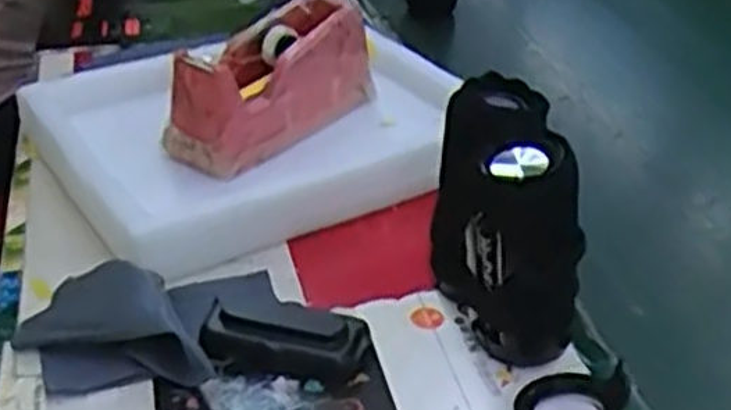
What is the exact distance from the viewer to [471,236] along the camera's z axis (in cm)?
58.0

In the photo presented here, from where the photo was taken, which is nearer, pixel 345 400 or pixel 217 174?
pixel 345 400

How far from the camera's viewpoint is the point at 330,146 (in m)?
0.867

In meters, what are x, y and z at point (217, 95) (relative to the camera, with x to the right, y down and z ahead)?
(-0.118, -0.087, 0.769)

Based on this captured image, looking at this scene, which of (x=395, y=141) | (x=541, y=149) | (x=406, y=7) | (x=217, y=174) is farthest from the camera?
(x=406, y=7)

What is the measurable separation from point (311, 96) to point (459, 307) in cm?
25.8

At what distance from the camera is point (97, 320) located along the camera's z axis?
0.627 m

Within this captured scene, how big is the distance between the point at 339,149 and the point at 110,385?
1.125ft

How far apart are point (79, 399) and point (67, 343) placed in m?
0.044

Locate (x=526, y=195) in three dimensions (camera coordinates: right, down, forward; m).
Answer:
(0.093, -0.006, 0.567)

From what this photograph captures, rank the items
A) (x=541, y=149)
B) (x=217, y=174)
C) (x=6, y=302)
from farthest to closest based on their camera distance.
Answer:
(x=217, y=174), (x=6, y=302), (x=541, y=149)

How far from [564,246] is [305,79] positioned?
32.5 centimetres

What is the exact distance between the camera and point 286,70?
2.654 feet

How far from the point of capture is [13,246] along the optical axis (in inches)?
29.43

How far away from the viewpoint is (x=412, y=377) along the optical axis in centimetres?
61.9

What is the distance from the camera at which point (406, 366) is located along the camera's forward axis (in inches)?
24.73

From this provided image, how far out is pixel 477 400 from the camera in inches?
23.76

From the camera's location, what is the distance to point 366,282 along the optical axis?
31.14 inches

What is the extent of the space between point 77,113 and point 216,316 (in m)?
0.316

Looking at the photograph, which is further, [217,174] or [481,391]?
[217,174]

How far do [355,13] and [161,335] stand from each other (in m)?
0.385

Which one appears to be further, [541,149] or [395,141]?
[395,141]

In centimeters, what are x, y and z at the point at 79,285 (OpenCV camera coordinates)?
(-20.4, 5.8, 68.5)
